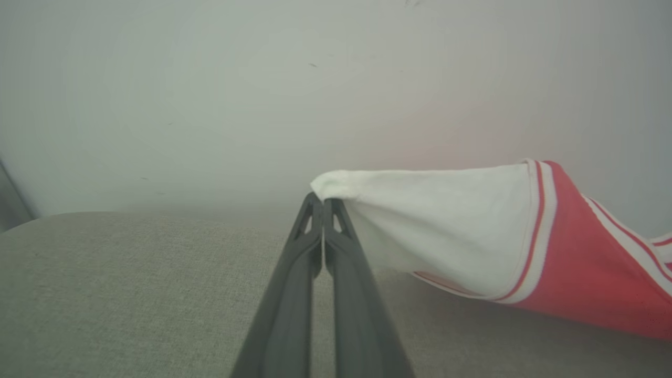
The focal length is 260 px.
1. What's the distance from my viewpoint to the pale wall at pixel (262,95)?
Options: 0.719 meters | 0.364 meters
0.364 meters
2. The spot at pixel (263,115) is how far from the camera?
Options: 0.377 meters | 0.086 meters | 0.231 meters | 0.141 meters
0.377 meters
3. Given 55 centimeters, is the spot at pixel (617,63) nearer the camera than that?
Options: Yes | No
Yes
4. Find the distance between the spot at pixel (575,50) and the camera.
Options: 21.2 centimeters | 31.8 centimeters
31.8 centimeters
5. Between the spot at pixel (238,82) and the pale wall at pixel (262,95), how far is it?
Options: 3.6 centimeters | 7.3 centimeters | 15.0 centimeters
3.6 centimeters
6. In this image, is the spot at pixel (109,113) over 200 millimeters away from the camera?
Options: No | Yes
Yes
